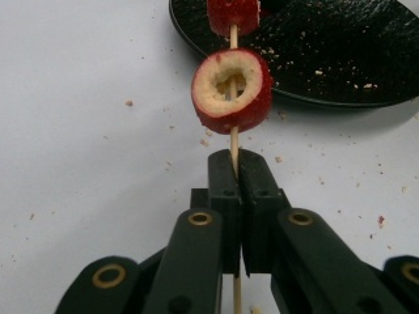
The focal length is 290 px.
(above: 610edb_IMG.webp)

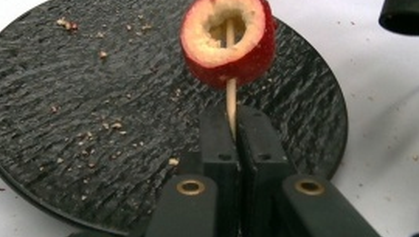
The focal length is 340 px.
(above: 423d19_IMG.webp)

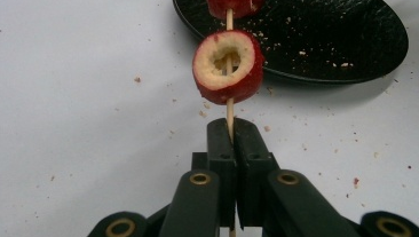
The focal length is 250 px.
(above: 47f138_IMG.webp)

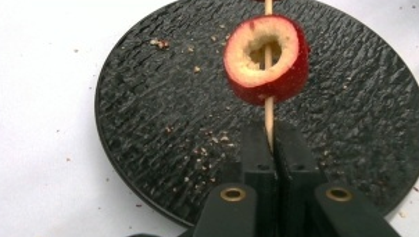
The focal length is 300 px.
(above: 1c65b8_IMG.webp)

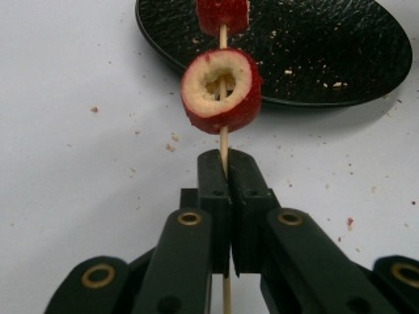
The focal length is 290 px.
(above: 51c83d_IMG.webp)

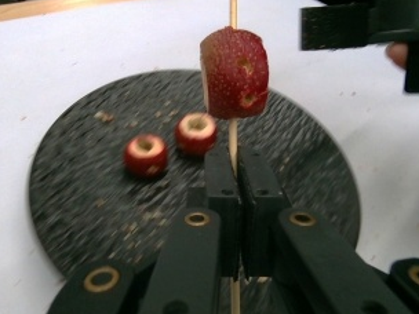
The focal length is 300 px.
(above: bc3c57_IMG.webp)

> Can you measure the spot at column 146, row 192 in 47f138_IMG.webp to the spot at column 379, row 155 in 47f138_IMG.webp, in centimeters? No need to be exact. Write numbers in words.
fifteen centimetres
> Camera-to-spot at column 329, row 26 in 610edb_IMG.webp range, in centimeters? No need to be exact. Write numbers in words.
twenty-five centimetres
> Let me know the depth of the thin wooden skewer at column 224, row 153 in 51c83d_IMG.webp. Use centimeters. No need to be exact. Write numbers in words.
ten centimetres
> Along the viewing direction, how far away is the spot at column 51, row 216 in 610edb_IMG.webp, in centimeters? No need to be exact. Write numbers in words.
thirteen centimetres
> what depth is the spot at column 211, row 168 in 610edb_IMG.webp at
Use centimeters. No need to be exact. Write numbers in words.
nine centimetres
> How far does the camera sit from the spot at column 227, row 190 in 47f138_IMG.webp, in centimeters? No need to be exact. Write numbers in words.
eight centimetres
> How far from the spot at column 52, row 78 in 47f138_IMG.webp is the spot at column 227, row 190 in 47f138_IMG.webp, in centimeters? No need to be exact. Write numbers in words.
sixteen centimetres
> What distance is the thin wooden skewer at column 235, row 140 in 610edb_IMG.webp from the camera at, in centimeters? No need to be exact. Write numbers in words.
ten centimetres
